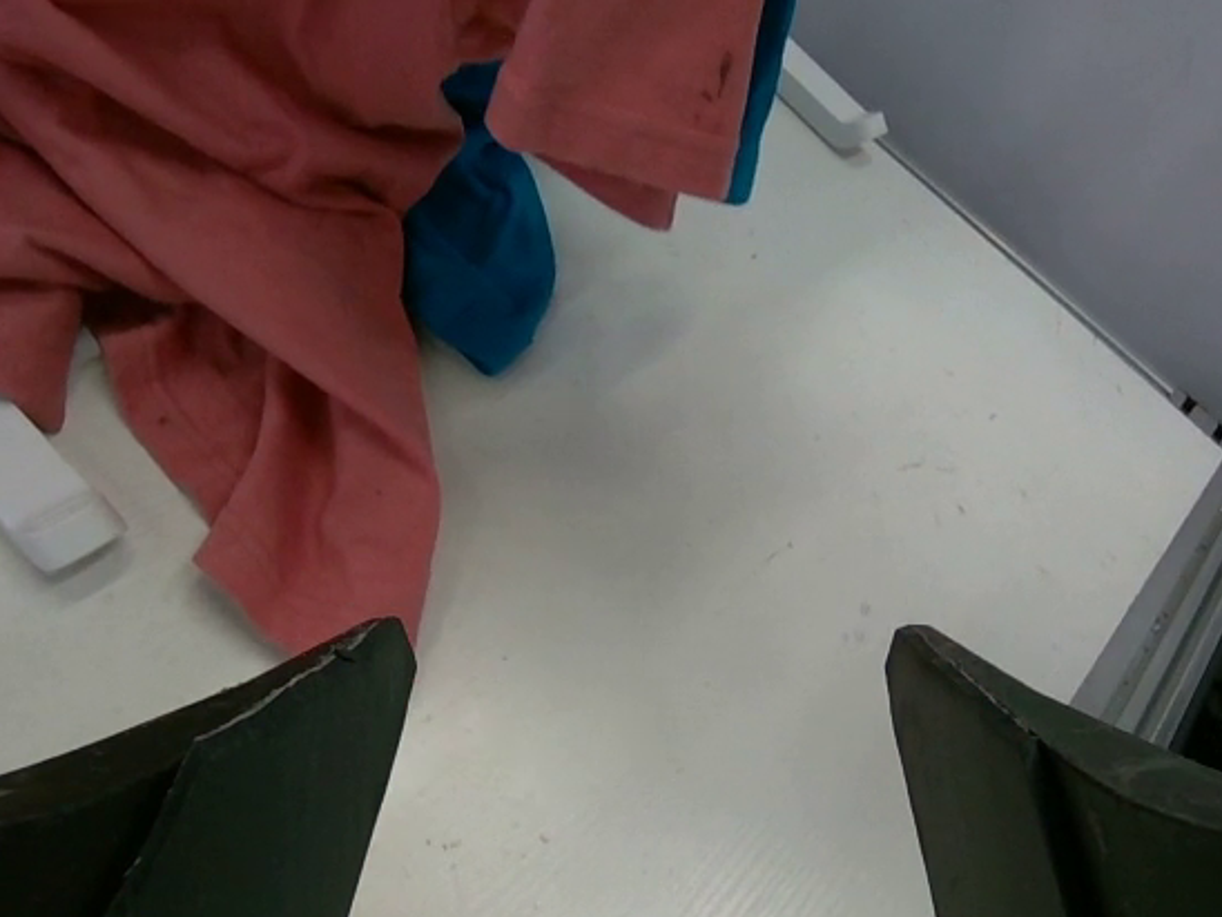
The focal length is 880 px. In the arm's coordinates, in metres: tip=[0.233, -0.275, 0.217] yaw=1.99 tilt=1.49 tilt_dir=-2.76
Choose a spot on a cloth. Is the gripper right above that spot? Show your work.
Cloth: pixel (478, 288)
Spot straight below the gripper: (466, 894)
Offset right in the image ≈ -0.035 m
Offset up in the image ≈ 0.270 m
Image right, in the arm's axes = (cos(yaw), sin(yaw)) = (cos(1.99), sin(1.99)) = (-0.407, 0.913)
Image up, in the arm's axes = (-sin(yaw), cos(yaw)) = (-0.913, -0.407)
Move = offset right × image right + offset up × image up = -0.035 × (-0.407, 0.913) + 0.270 × (-0.913, -0.407) = (-0.232, -0.142) m
Target = tip + move = (0.233, -0.275) + (-0.232, -0.142) = (0.001, -0.417) m
Distance to move = √((-0.232)² + (-0.142)²) = 0.272 m
Lined up (within 0.02 m)? 0.272 ≥ 0.02, so no
